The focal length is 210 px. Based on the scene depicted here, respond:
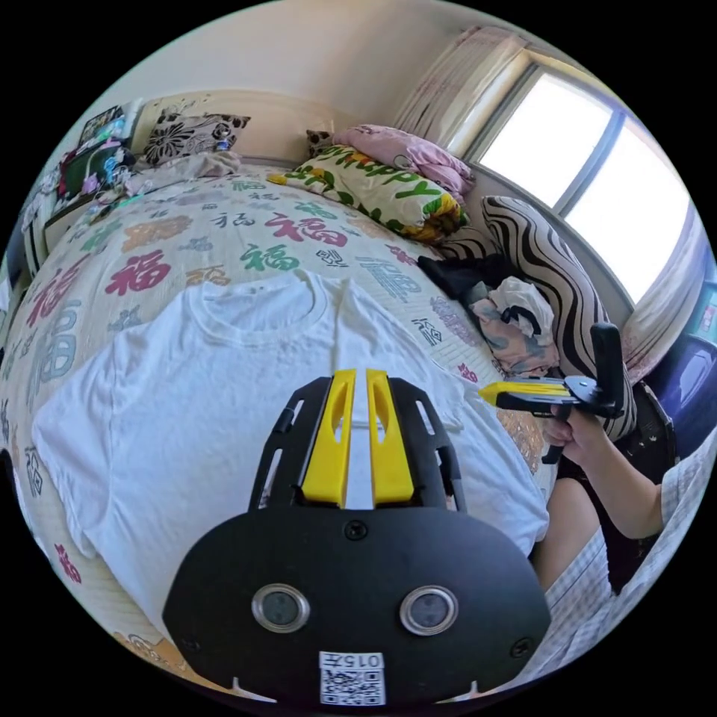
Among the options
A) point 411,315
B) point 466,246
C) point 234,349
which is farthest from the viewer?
point 466,246

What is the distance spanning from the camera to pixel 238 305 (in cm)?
29.7

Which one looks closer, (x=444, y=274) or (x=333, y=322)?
(x=333, y=322)

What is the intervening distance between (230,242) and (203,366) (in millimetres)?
368

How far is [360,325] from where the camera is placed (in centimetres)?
37.9

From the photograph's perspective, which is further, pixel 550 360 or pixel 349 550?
pixel 550 360

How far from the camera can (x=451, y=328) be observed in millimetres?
538

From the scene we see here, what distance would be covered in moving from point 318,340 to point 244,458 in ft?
0.651

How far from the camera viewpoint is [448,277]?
68.3 cm

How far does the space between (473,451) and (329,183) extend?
1384mm

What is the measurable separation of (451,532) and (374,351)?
0.321 m

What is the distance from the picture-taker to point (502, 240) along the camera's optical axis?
73.3 cm

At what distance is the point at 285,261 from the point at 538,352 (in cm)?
75.6

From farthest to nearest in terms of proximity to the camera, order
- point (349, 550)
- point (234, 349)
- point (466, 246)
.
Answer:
1. point (466, 246)
2. point (234, 349)
3. point (349, 550)

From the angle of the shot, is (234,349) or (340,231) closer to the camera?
(234,349)

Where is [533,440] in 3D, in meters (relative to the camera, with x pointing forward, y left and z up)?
(0.430, -0.451, -0.196)

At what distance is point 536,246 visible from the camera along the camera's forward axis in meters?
0.580

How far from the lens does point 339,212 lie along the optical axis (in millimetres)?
812

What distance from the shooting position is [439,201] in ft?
2.649

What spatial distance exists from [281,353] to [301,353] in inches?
1.11

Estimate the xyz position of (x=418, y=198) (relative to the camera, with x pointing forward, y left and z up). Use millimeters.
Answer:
(792, -260, 799)

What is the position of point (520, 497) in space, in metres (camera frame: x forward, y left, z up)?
(0.307, -0.318, -0.265)

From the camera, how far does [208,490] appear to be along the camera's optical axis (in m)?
0.160
